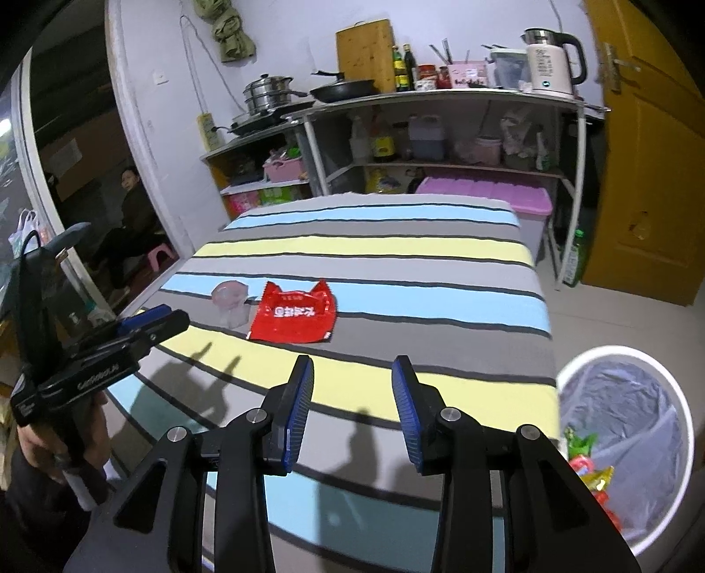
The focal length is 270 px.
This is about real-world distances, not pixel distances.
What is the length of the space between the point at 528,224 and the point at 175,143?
1695 millimetres

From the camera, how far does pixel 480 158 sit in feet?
3.103

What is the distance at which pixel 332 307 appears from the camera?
27.8cm

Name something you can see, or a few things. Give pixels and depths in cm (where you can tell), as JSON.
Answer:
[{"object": "red snack wrapper", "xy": [295, 316], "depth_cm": 28.6}, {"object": "doorway", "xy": [128, 211], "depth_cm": 150.8}, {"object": "white bin", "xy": [627, 440]}, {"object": "crumpled clear plastic cup", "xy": [231, 302]}]

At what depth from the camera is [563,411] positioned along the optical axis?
9.56 inches

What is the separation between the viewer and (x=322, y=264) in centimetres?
35.3

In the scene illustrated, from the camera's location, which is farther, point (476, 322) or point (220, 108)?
point (220, 108)

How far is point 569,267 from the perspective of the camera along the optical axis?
2.649 ft

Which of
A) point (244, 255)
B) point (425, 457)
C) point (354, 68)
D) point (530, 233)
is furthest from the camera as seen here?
point (354, 68)

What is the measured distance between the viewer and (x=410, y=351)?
0.729 feet

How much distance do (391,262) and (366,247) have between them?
5.6cm

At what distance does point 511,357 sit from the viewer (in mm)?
191

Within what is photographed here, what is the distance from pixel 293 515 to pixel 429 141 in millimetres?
1267

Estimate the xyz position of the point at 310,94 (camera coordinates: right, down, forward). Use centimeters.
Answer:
(-17.3, -87.8, 93.6)

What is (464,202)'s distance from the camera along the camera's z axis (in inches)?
16.32

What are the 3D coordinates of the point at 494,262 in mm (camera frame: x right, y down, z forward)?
(168, -38, 283)

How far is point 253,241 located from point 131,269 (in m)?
2.177

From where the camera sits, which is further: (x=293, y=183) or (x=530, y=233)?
(x=293, y=183)
